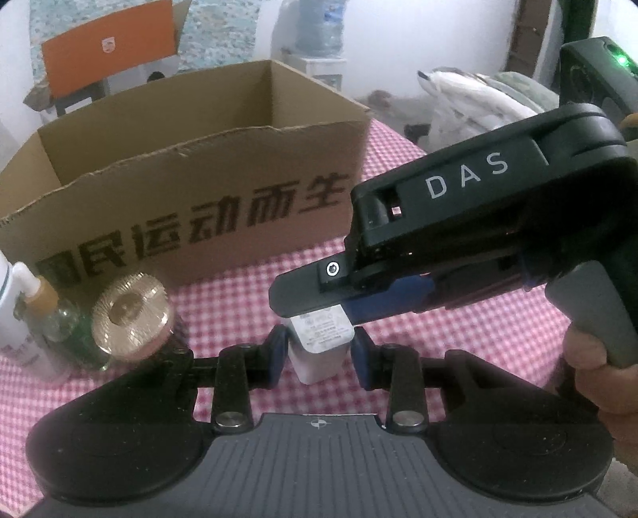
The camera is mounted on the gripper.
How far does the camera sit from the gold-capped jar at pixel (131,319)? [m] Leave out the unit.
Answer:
0.142
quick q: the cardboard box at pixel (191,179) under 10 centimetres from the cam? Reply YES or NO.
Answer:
NO
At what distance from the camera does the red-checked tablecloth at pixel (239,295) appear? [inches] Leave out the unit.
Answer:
8.2
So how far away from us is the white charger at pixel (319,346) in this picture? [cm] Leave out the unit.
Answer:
12.3
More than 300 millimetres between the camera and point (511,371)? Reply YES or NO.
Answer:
NO
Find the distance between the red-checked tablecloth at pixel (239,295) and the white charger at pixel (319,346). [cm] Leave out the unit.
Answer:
10.4
